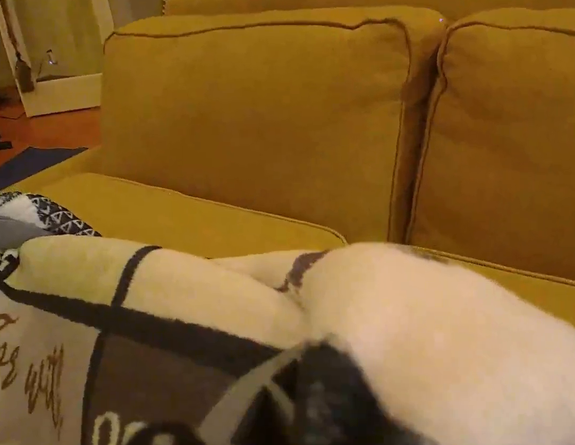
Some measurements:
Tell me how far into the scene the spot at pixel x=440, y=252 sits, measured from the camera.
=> Roughly 62.7 cm.
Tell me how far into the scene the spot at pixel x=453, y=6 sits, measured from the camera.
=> Roughly 74.1 cm.
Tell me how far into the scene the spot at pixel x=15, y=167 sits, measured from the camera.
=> Roughly 284.6 cm.
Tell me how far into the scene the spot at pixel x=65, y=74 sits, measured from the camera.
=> Roughly 374.1 cm.
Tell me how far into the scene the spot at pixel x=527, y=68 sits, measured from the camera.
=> Roughly 54.2 cm.
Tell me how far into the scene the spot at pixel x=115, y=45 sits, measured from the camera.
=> Roughly 96.3 cm.
